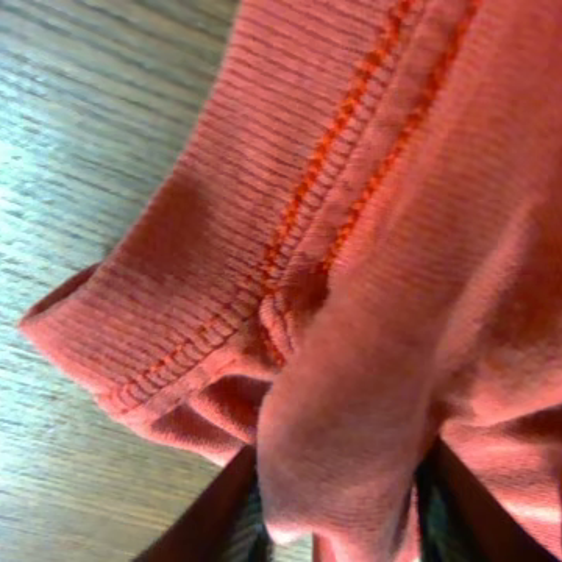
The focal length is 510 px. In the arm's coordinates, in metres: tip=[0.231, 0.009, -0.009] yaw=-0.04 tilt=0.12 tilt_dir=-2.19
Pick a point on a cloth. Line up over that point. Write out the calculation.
Cloth: at (484, 242)
Where the gripper would land: (344, 461)
Error right in the picture ~ 0.018 m
Error up in the picture ~ 0.049 m
Picture right, in the arm's axes = (cos(yaw), sin(yaw)) = (cos(-0.04), sin(-0.04)) = (0.999, -0.040)
Picture up, in the arm's axes = (-sin(yaw), cos(yaw)) = (0.040, 0.999)
Move = error right * picture right + error up * picture up = 0.018 * (0.999, -0.040) + 0.049 * (0.040, 0.999) = (0.020, 0.048) m
Target = tip + move = (0.231, 0.009) + (0.020, 0.048) = (0.251, 0.057) m
Distance to move = sqrt(0.020**2 + 0.048**2) = 0.052 m
Lined up before moving (within 0.02 m)? 0.052 >= 0.02, so no
